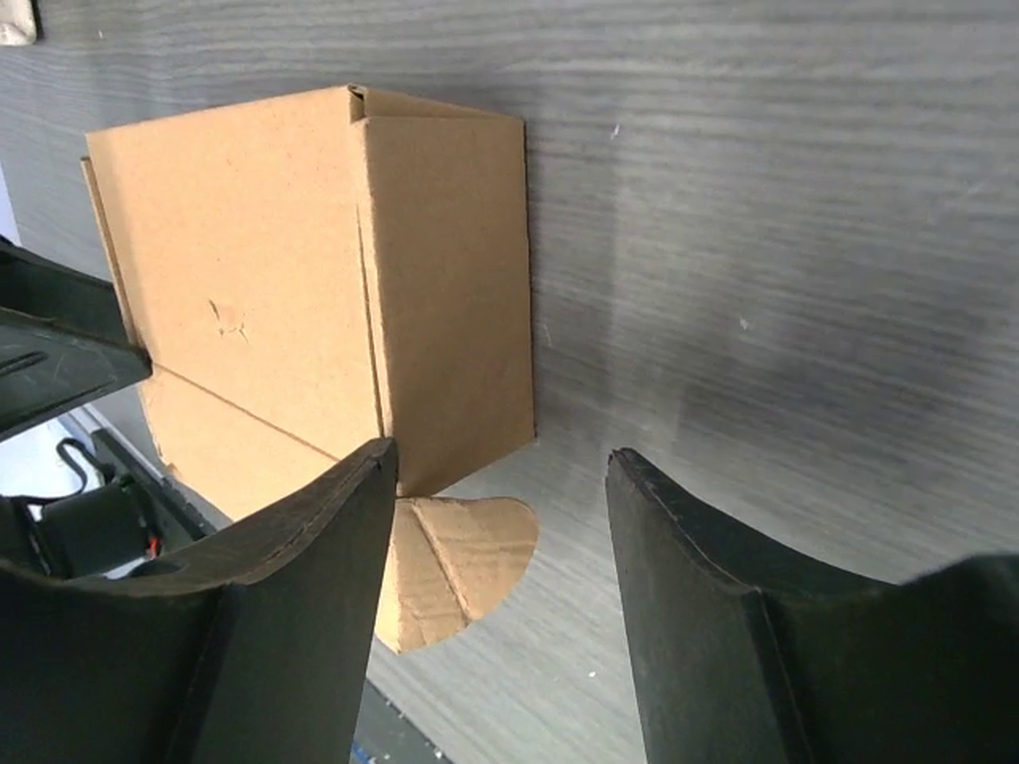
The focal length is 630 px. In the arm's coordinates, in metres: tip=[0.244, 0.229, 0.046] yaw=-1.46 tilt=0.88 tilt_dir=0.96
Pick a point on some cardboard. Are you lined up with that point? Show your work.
Cardboard: pixel (462, 553)
Spot straight below the gripper: (584, 417)
Gap right in the image ≈ -0.006 m
Gap up in the image ≈ -0.027 m
Image right, in the arm's axes = (cos(yaw), sin(yaw)) = (cos(-1.46), sin(-1.46)) = (0.111, -0.994)
Image up, in the arm's axes = (-sin(yaw), cos(yaw)) = (0.994, 0.111)
Move = gap right × image right + gap up × image up = -0.006 × (0.111, -0.994) + (-0.027) × (0.994, 0.111) = (-0.028, 0.003) m
Goal = tip + move = (0.244, 0.229) + (-0.028, 0.003) = (0.216, 0.232) m
Length of the move = √((-0.028)² + 0.003²) = 0.028 m
Lined up (within 0.02 m)? 0.028 ≥ 0.02, so no
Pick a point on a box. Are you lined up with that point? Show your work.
Box: pixel (316, 250)
Spot straight below the gripper: (584, 417)
Gap right in the image ≈ -0.046 m
Gap up in the image ≈ 0.045 m
Image right, in the arm's axes = (cos(yaw), sin(yaw)) = (cos(-1.46), sin(-1.46)) = (0.111, -0.994)
Image up, in the arm's axes = (-sin(yaw), cos(yaw)) = (0.994, 0.111)
Move = gap right × image right + gap up × image up = -0.046 × (0.111, -0.994) + 0.045 × (0.994, 0.111) = (0.040, 0.051) m
Goal = tip + move = (0.244, 0.229) + (0.040, 0.051) = (0.284, 0.280) m
Length of the move = √(0.040² + 0.051²) = 0.065 m
Lined up (within 0.02 m)? 0.065 ≥ 0.02, so no
